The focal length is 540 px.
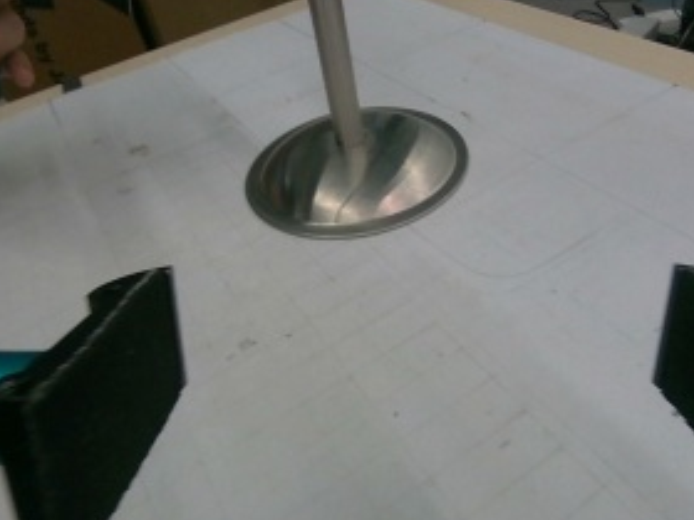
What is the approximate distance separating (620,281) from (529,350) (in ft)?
0.20

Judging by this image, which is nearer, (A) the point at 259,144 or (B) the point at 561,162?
(B) the point at 561,162

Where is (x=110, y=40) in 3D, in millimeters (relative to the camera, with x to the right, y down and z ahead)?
(-773, -717, 1786)

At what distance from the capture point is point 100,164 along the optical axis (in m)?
0.42

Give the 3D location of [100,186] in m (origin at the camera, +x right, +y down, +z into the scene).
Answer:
(-0.178, -0.053, 0.394)

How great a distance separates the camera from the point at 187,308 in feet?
0.94

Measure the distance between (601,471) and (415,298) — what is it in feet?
0.36

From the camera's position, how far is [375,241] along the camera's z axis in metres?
0.30

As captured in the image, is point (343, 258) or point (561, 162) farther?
point (561, 162)

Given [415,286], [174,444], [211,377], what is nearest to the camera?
[174,444]

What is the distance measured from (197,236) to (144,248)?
0.03 m

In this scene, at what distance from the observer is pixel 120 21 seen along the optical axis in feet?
5.83

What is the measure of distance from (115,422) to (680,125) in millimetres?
369

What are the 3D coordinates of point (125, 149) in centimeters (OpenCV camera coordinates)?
(-17.5, -8.7, 43.0)

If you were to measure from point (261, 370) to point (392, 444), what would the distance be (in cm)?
7.2

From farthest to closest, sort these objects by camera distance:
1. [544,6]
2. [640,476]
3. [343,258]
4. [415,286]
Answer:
[544,6]
[343,258]
[415,286]
[640,476]

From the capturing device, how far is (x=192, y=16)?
1.69 meters

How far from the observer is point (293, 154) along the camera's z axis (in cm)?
37.0

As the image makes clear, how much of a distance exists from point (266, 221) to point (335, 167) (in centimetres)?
5.9

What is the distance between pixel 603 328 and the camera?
0.23 meters

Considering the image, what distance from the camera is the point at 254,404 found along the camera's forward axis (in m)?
0.23

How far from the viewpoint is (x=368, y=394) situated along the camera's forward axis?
0.23 metres

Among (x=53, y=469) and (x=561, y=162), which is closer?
(x=53, y=469)
